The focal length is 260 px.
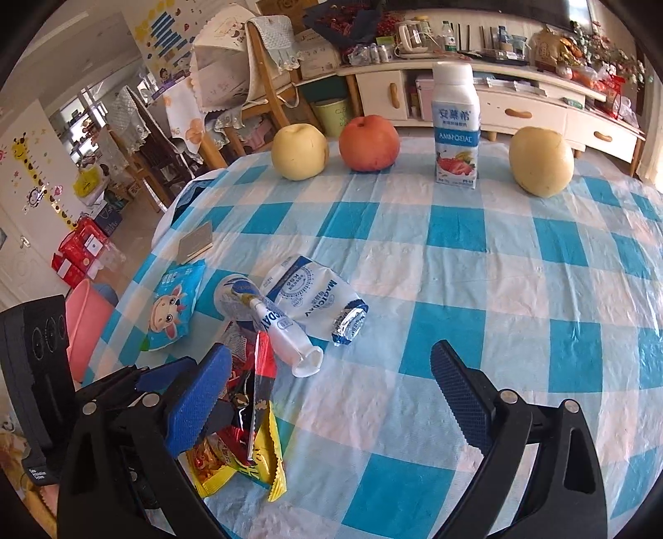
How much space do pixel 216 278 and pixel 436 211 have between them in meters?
0.246

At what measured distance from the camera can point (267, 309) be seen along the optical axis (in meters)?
0.154

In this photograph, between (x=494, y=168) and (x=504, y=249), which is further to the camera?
(x=494, y=168)

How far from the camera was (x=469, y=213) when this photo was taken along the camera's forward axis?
0.721 ft

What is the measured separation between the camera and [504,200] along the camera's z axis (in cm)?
21.5

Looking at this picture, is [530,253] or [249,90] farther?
[249,90]

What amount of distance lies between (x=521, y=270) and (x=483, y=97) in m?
1.189

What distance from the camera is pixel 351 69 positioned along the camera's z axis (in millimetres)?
980

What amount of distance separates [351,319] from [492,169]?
0.830 ft

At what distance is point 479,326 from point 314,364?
11.8cm

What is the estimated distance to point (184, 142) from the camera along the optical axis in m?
1.101

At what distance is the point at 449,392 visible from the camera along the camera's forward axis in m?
0.088

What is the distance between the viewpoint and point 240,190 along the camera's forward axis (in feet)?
1.265

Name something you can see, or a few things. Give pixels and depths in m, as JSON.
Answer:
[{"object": "crumpled white-and-blue wrapper", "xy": [315, 299], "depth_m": 0.181}, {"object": "white yogurt-drink bottle", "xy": [456, 129], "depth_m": 0.195}, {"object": "red apple", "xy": [369, 143], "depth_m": 0.265}, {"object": "table", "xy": [456, 257], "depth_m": 0.196}, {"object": "squeezed white tube", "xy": [286, 336], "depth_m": 0.147}, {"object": "yellow pear", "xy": [301, 153], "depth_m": 0.294}]

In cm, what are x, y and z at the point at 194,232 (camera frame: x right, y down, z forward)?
(-20.5, -6.2, 33.4)

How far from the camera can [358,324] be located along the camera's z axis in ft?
0.580

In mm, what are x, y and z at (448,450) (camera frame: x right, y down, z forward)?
(70, 107, 116)

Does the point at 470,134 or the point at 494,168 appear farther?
the point at 494,168
